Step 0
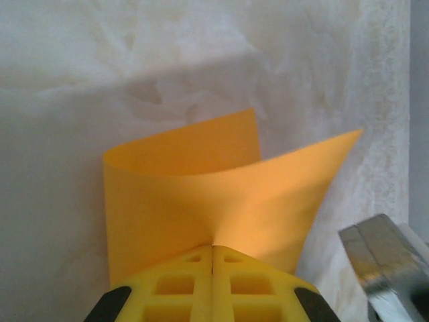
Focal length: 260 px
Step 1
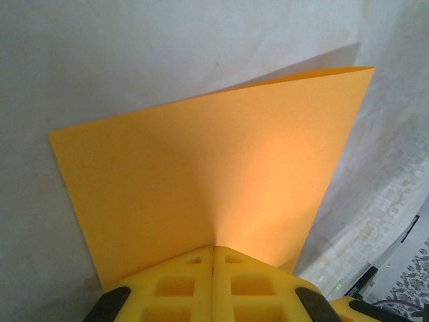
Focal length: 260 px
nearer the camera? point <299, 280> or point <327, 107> Point <299, 280>
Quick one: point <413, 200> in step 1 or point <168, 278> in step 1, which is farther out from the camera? Point <413, 200> in step 1
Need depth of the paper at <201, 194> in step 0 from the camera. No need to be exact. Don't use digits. Ninety-five millimetres
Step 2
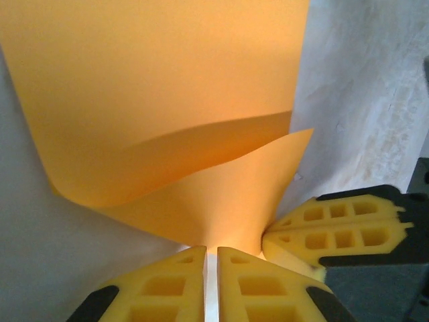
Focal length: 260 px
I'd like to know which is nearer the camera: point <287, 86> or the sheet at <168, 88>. The sheet at <168, 88>
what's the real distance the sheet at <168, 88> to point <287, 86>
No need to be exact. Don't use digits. Sixty-three millimetres
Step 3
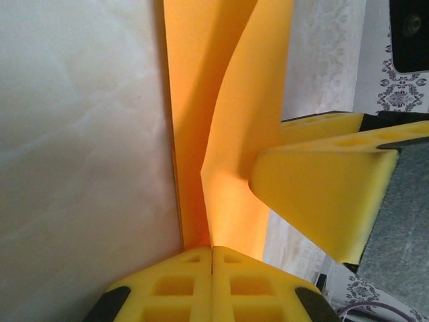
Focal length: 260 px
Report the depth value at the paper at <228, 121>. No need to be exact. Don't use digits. Ninety-one millimetres
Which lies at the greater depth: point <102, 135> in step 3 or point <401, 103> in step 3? Point <401, 103> in step 3
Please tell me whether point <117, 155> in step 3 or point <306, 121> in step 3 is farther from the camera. Point <306, 121> in step 3
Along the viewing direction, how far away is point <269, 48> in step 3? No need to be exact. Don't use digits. Ninety-seven millimetres
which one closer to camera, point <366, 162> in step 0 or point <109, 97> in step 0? Point <109, 97> in step 0
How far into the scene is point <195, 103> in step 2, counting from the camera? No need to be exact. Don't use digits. Eighty-two millimetres
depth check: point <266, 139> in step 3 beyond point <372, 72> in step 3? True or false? False
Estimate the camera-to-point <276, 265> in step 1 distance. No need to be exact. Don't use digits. One hundred thirty-nine millimetres
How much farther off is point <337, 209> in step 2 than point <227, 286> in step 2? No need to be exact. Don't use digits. Seventy millimetres
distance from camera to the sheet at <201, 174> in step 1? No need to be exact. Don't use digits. Seventy millimetres
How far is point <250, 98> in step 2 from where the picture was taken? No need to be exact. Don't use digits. One hundred millimetres
